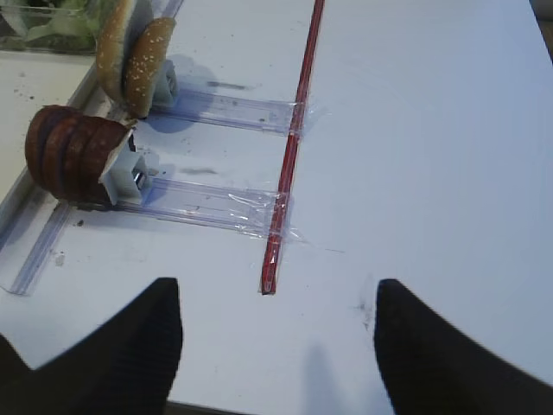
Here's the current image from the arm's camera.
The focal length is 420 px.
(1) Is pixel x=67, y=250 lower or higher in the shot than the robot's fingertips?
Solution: In the shot, pixel x=67, y=250 appears higher than the robot's fingertips.
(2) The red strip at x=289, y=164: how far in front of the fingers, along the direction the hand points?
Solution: Roughly 25.4 centimeters ahead of the tips.
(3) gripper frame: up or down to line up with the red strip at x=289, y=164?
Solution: It's down in the gripper's frame.
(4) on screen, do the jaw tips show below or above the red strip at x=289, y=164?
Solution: The jaw tips appear below the red strip at x=289, y=164 in the shot.
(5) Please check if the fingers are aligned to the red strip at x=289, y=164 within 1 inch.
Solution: no
